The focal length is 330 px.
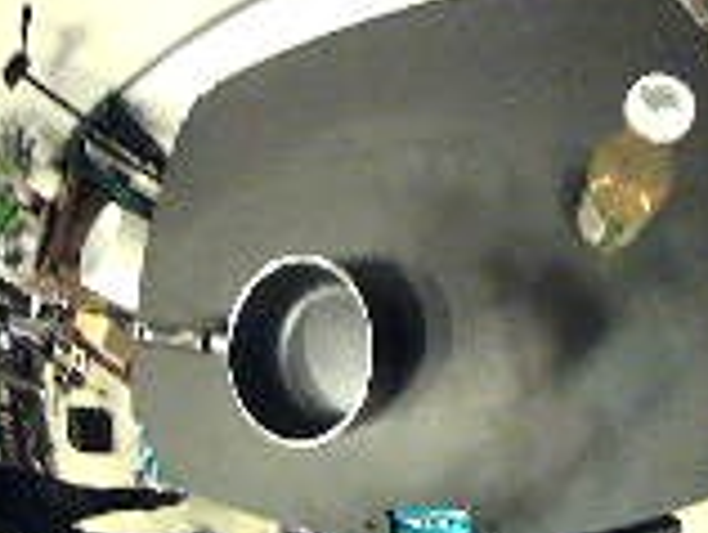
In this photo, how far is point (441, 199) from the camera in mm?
422

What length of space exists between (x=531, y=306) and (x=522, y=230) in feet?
0.302

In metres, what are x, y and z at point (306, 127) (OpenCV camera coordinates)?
(-0.098, -0.248, 0.601)

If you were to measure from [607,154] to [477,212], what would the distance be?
0.687 ft

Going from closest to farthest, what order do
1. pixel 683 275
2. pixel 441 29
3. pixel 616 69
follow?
pixel 683 275, pixel 616 69, pixel 441 29

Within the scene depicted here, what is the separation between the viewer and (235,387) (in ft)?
1.302

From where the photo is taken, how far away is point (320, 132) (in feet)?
1.898

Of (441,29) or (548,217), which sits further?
(441,29)

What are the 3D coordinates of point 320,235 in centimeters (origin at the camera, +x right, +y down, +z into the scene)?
(-5.0, -4.4, 50.4)

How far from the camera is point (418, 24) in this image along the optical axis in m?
0.563

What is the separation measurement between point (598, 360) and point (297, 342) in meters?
0.363

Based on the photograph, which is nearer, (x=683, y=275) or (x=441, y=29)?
(x=683, y=275)

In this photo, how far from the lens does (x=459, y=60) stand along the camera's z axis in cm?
48.0

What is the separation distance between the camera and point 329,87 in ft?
2.021

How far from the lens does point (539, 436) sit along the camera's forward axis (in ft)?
0.967

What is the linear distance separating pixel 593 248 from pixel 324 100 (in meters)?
0.535

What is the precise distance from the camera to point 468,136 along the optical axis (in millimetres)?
428

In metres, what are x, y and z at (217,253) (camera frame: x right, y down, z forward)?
(-0.242, -0.016, 0.607)

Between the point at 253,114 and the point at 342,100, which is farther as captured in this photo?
the point at 253,114

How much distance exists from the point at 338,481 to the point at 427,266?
11.16 inches

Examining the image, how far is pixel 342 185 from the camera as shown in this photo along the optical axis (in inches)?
20.19

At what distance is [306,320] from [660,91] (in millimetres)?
453

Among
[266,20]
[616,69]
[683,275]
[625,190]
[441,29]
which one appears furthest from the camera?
[266,20]
